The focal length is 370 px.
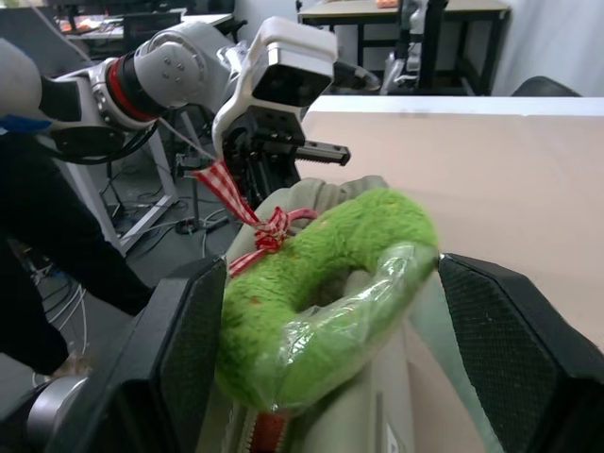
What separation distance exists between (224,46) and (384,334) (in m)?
0.286

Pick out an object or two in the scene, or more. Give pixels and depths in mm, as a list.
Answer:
- red checked bow (274, 229): 124 mm
- keychain (321, 284): 120 mm

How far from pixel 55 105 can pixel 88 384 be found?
0.326m

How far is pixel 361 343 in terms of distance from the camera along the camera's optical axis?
0.298ft

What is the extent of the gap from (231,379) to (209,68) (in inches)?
10.48

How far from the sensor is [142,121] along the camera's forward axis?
337 millimetres

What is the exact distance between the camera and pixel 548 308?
6.8 cm

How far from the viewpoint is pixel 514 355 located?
68 millimetres

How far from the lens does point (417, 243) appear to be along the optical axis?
10.3 cm

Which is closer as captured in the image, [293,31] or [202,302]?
[202,302]

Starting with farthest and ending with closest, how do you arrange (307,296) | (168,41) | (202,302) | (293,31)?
(168,41)
(293,31)
(307,296)
(202,302)

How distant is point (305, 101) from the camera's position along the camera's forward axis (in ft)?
0.772

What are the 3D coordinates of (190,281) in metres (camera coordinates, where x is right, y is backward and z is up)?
(-0.022, -0.078, -0.012)

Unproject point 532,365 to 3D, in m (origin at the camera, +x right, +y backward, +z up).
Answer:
(0.041, -0.063, -0.024)

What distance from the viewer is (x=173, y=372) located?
6.2 cm

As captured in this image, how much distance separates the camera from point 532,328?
0.211 ft
